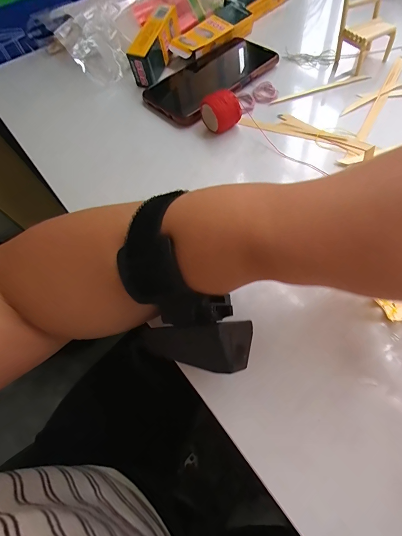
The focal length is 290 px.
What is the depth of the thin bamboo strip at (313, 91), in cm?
35.1
